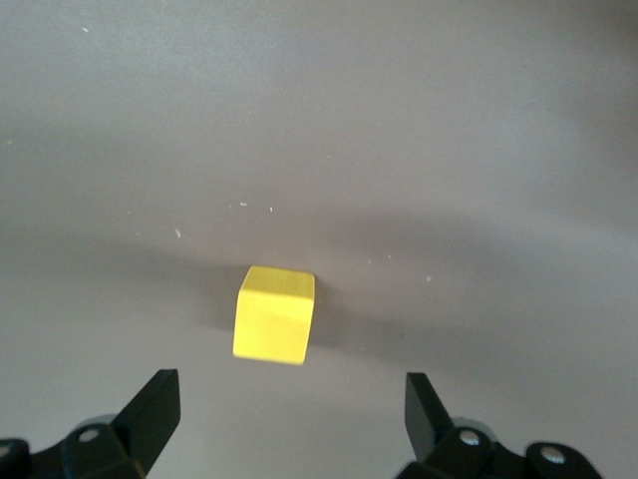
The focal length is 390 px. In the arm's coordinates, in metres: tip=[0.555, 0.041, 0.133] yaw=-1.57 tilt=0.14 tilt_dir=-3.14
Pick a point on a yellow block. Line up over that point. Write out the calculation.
Yellow block: at (275, 299)
Spot straight below the gripper: (303, 296)
Gap right in the picture ≈ -0.017 m
Gap up in the picture ≈ -0.001 m
Picture right, in the arm's axes = (cos(yaw), sin(yaw)) = (cos(-1.57), sin(-1.57)) = (0.001, -1.000)
Picture up, in the arm's axes = (-sin(yaw), cos(yaw)) = (1.000, 0.001)
Move = gap right × picture right + gap up × picture up = -0.017 × (0.001, -1.000) + (-0.001) × (1.000, 0.001) = (-0.001, 0.017) m
New position = tip + move = (0.555, 0.041) + (-0.001, 0.017) = (0.554, 0.058) m
Distance to move = √((-0.001)² + 0.017²) = 0.017 m
Already lined up (within 0.02 m)? 0.017 < 0.02, so yes
